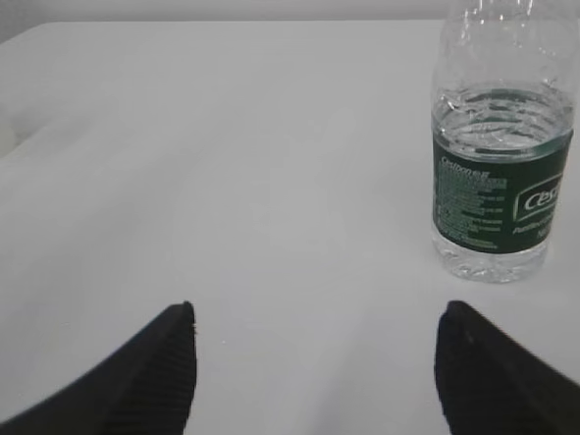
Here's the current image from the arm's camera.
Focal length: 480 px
does the bottle at <501, 168> fall within 70 mm of gripper tips
Yes or no?
No.

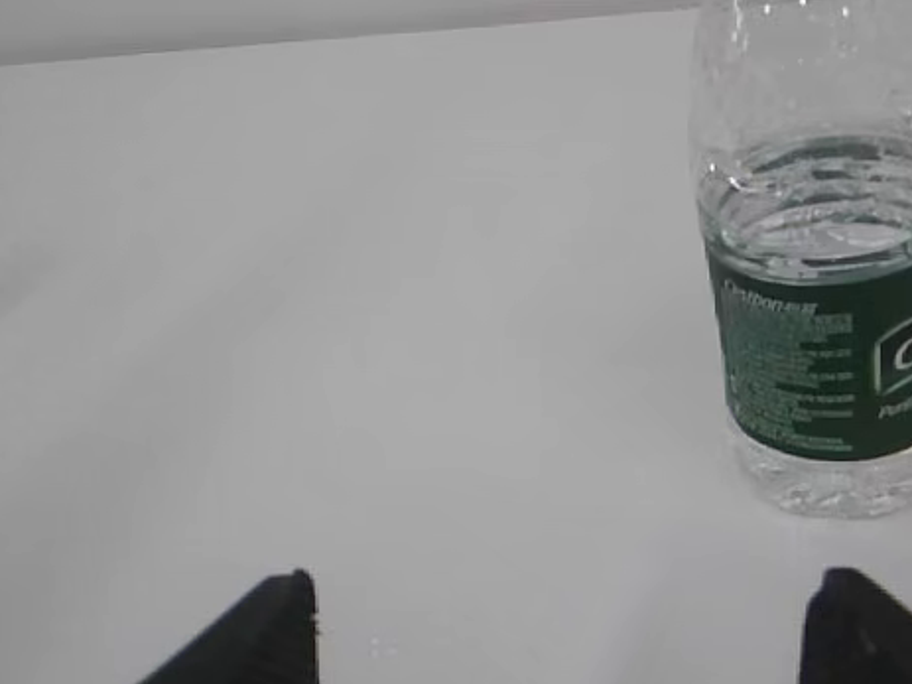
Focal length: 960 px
does the bottle at <836, 261> fall within 64 mm of gripper tips
Yes or no?
No.

